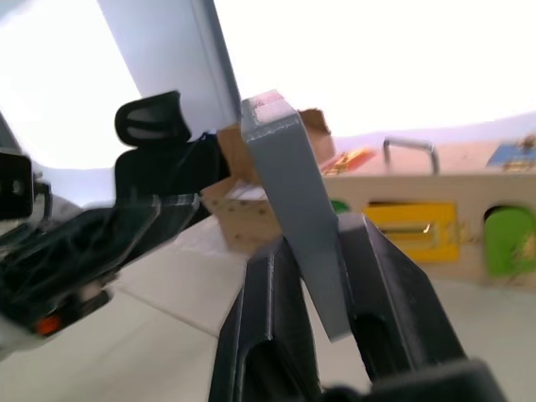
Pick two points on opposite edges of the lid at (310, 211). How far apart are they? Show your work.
Physical size ≈ 1.4 cm
Endpoints: (280, 224), (330, 203)
Size in pixels = sqrt((330 - 280)^2 + (224 - 203)^2) = 54 px
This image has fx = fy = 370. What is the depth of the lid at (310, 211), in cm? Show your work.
Depth = focal length * physical size / size in pixels = 370 * 1.4 / 54 = 9.6 cm
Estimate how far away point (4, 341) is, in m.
0.20
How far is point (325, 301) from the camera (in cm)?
10.3
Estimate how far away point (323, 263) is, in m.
0.10
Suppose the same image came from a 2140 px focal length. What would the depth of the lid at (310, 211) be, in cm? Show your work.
Depth = focal length * physical size / size in pixels = 2140 * 1.4 / 54 = 55.5 cm
